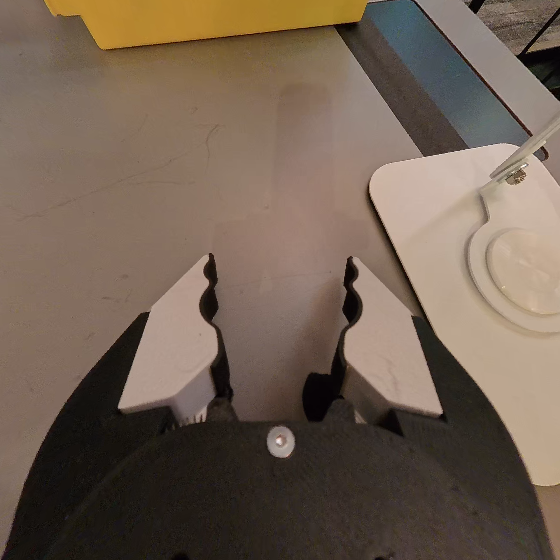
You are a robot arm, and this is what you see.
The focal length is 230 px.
<question>distance from camera to the grey table at [151, 151]?
Options: 24 millimeters | 93 millimeters | 47 millimeters | 185 millimeters</question>
<answer>185 millimeters</answer>
<question>Depth reading at the point at [451, 122]?
Options: 222 millimeters | 325 millimeters</question>
<answer>222 millimeters</answer>
<question>In terms of distance to the camera, which is greater: the point at [408, 392] or the point at [176, 3]?
Options: the point at [176, 3] | the point at [408, 392]</question>
<answer>the point at [176, 3]</answer>
<question>Give me the range from the camera to the point at [37, 410].
Options: 126 millimeters | 21 millimeters | 69 millimeters | 38 millimeters</question>
<answer>126 millimeters</answer>
<question>Which of these two is further from the camera: the point at [376, 80], the point at [531, 272]?
Options: the point at [376, 80] | the point at [531, 272]</question>
<answer>the point at [376, 80]</answer>
